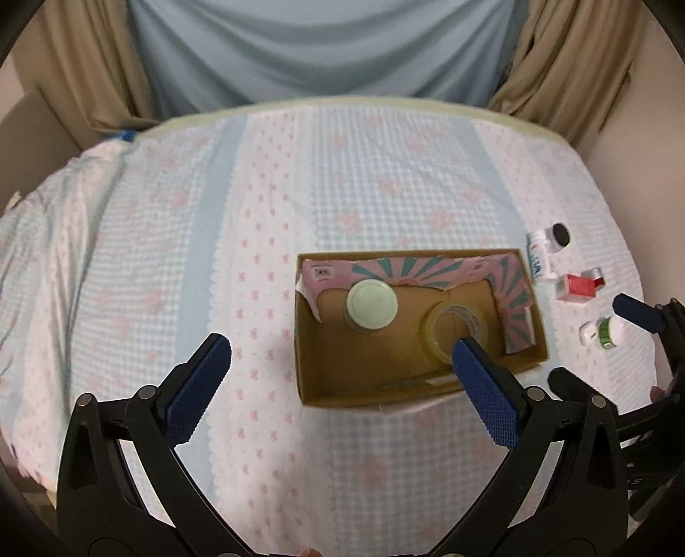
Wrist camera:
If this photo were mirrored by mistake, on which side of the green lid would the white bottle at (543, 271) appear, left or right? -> left
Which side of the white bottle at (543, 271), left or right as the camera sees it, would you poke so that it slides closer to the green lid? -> right
